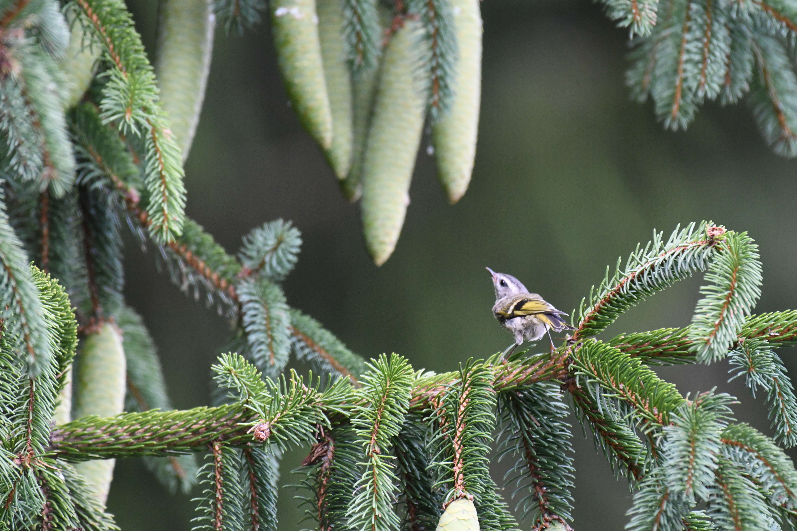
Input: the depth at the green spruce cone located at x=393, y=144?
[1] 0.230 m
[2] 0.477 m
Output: [2] 0.477 m
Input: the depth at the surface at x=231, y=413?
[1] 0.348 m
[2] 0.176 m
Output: [1] 0.348 m
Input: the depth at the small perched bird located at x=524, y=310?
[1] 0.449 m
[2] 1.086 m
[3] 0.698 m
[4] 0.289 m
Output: [1] 0.449 m
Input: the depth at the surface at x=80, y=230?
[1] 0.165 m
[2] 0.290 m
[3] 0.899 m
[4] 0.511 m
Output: [4] 0.511 m
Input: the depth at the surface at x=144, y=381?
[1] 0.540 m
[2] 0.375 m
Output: [1] 0.540 m
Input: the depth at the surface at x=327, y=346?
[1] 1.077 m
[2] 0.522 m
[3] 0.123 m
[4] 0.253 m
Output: [2] 0.522 m
